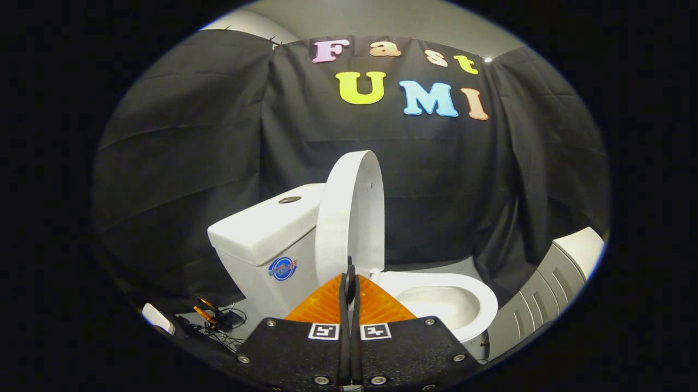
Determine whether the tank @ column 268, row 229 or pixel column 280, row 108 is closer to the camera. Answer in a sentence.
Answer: Comparing the tank @ column 268, row 229 with pixel column 280, row 108, the nearer to the camera is the tank @ column 268, row 229.
